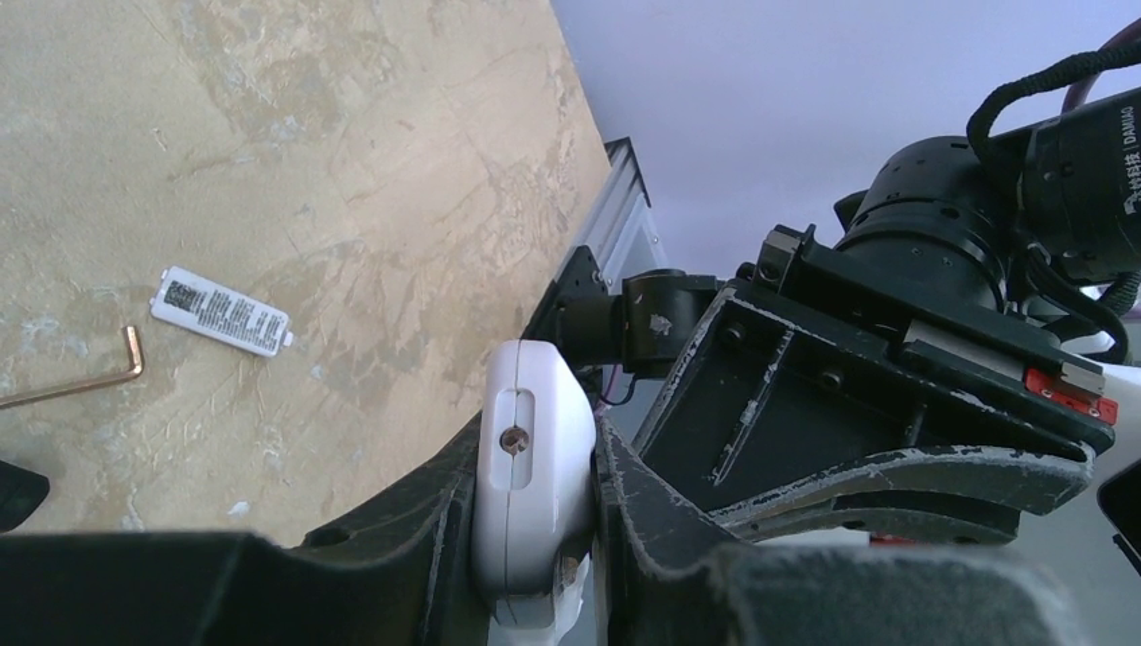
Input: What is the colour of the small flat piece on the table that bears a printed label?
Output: White with black print
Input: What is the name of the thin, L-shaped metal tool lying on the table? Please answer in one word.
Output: Hex-key
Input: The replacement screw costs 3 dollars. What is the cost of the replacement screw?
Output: The replacement screw costs 3 dollars.
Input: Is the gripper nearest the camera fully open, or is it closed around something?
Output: The gripper is closed around a white object.
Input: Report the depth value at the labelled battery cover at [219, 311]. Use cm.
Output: Its depth is about 26.4 cm.
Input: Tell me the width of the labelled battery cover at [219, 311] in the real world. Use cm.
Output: Around 2.4 cm across.
